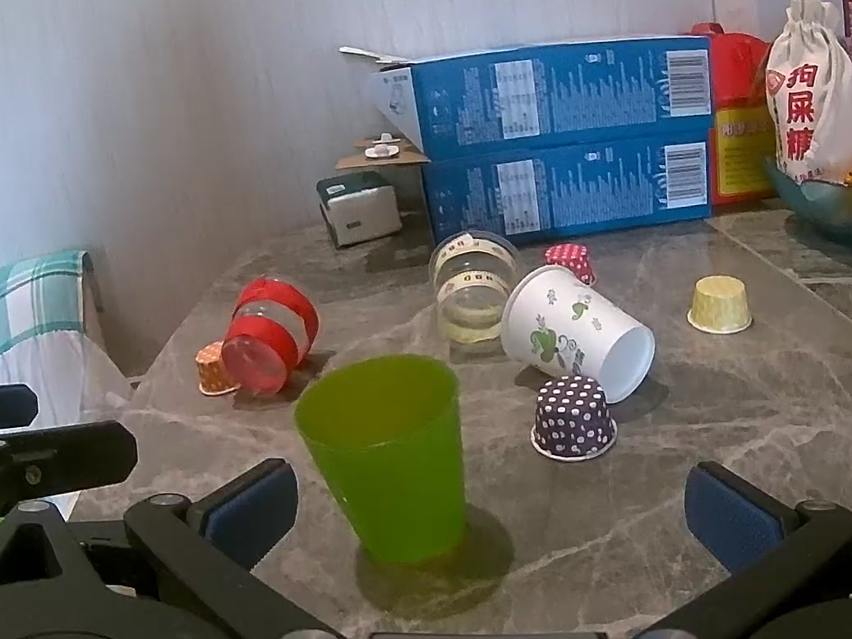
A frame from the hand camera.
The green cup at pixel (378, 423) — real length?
10 cm
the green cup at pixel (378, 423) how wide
6 cm
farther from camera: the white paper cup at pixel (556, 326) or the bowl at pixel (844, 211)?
the bowl
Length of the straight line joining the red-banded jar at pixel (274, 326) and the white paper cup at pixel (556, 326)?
21 cm
